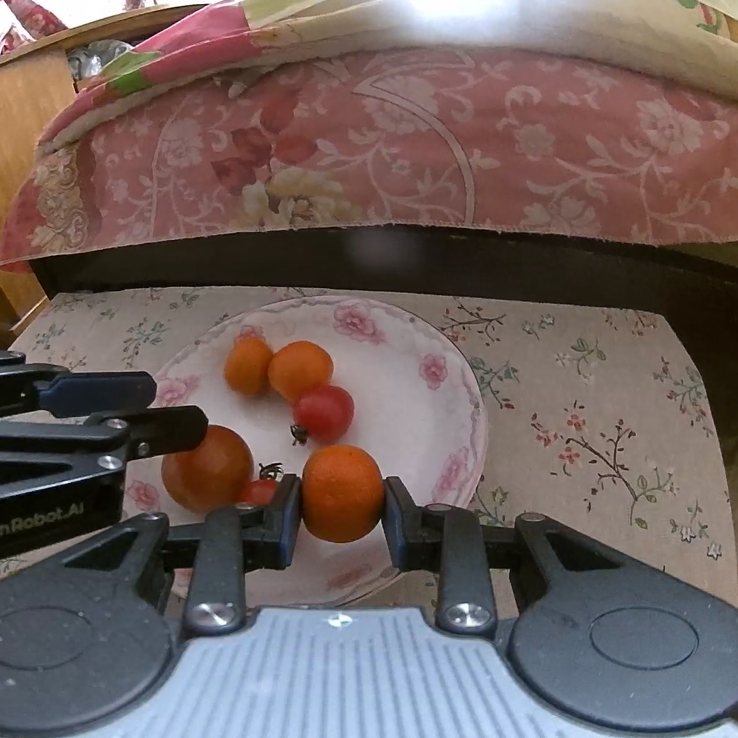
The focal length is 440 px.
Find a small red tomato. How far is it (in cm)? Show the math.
Position in the image: (323, 413)
Edge pixels: (293, 415), (353, 415)
Size in the image = 353 − 293 = 60 px
Actual size ≈ 2.6 cm
Distance = focal length × actual size / size in the image = 440 × 2.6 / 60 = 19.1 cm
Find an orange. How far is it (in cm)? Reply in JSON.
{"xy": [342, 484], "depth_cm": 11.8}
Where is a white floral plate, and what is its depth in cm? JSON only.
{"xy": [420, 418], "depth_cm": 18.8}
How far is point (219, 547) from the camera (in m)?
0.077
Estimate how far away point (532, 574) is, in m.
0.070
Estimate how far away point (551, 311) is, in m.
0.227
